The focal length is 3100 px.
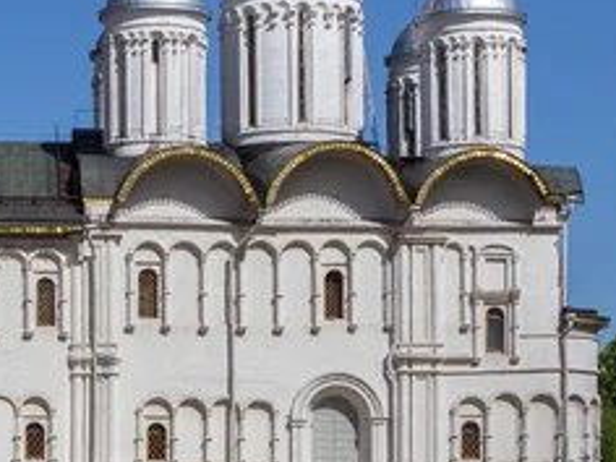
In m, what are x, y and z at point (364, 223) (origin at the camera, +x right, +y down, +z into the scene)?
(1.19, -0.17, 66.03)

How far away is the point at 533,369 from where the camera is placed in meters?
66.1

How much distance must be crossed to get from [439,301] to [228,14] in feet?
26.8

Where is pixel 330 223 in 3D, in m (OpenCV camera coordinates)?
(0.47, -0.17, 65.87)

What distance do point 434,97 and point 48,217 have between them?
32.6ft

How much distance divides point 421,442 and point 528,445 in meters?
2.34

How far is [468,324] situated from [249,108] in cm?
690

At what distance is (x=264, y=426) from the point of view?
65.5 m

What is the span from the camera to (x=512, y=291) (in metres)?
66.1

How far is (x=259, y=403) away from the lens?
65.5 metres

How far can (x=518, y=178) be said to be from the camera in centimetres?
6627

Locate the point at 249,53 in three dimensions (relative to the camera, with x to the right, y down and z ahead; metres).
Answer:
(-1.29, -3.89, 67.98)

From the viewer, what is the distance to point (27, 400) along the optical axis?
212ft

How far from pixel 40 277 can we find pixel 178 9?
735cm

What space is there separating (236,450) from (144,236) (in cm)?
492

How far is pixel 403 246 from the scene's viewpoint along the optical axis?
6601 centimetres

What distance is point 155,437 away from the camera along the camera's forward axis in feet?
214

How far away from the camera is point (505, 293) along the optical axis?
66185 millimetres
